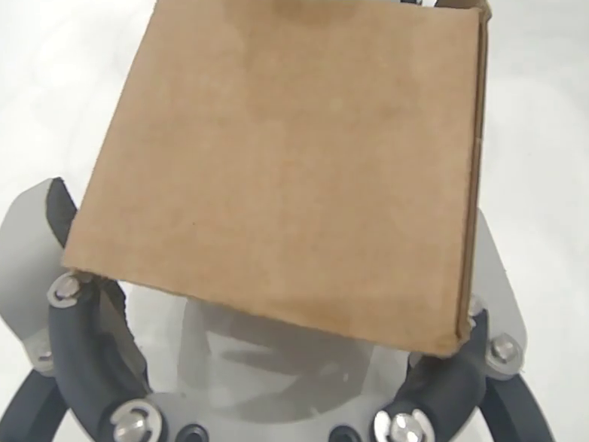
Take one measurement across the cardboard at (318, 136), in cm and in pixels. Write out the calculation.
Physical size ≈ 8.5 cm
Endpoints: (111, 124), (480, 146)
Size in pixels = sqrt((480 - 111)^2 + (146 - 124)^2) = 370 px
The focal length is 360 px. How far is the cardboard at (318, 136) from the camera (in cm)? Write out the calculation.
Depth = focal length * physical size / size in pixels = 360 * 8.5 / 370 = 8.3 cm
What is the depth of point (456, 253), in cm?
7.0
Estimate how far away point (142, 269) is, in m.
0.08
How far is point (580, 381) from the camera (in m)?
0.12
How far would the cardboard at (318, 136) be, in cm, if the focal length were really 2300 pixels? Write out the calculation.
Depth = focal length * physical size / size in pixels = 2300 * 8.5 / 370 = 52.8 cm
